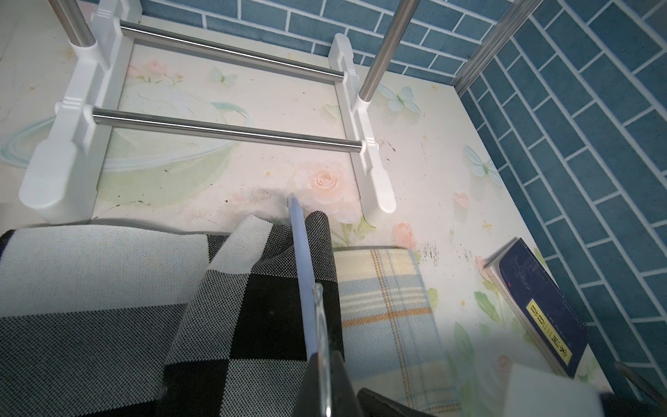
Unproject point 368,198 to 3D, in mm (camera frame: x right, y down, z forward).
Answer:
(64, -34, 353)

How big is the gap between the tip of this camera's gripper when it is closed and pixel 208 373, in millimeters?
156

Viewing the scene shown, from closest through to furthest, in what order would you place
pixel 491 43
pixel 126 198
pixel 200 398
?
pixel 200 398 < pixel 126 198 < pixel 491 43

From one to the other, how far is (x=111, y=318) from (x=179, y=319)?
0.175ft

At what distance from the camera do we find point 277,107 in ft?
1.317

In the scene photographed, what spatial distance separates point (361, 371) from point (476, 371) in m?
0.183

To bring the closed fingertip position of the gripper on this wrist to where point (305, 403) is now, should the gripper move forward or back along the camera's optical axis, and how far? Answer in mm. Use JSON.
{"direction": "back", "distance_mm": 30}

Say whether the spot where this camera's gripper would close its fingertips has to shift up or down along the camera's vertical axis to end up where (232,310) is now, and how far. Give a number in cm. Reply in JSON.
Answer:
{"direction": "down", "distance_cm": 2.5}

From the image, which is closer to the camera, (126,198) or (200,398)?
(200,398)

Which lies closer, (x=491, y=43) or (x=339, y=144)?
(x=339, y=144)

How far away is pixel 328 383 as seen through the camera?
0.074 metres

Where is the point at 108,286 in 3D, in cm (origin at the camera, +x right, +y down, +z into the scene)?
(-19.7, 5.3, 21.2)

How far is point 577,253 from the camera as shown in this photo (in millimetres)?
452

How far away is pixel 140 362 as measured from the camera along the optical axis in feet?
0.651

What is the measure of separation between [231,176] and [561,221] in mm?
631

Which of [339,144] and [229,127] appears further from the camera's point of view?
[339,144]

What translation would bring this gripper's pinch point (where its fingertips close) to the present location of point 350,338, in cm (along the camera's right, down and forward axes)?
(2.7, 7.2, 17.1)

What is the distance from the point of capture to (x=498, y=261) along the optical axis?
40.5 centimetres

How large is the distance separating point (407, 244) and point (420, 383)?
0.174 m

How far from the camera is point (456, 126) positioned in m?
0.563

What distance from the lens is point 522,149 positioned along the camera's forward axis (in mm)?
532

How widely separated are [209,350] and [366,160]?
0.996 ft

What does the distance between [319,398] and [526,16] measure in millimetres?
783

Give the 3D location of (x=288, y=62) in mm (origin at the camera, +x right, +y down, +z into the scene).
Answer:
(-66, -263, 406)

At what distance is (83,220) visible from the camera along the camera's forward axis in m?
0.241

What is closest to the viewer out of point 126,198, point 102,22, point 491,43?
point 126,198

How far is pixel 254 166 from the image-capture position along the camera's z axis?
339 millimetres
